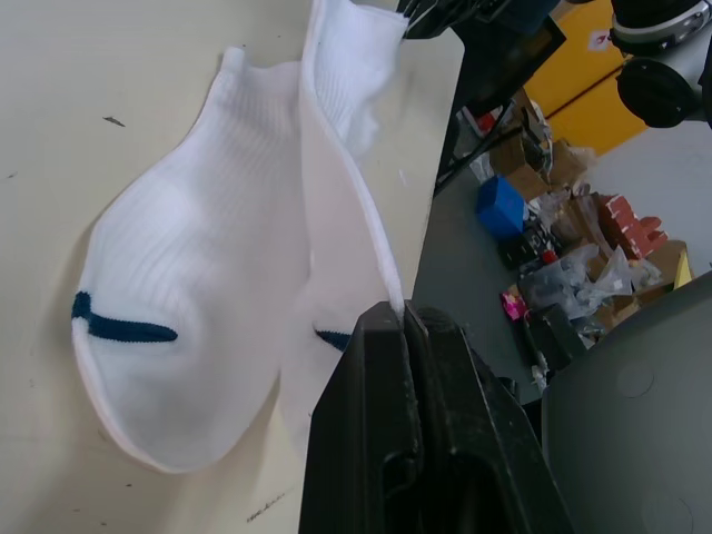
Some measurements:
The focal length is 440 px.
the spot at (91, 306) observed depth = 13 centimetres.
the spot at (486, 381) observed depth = 7 centimetres.
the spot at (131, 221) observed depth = 15 centimetres.
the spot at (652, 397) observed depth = 20 centimetres.
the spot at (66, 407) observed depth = 11 centimetres.
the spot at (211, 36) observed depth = 23 centimetres.
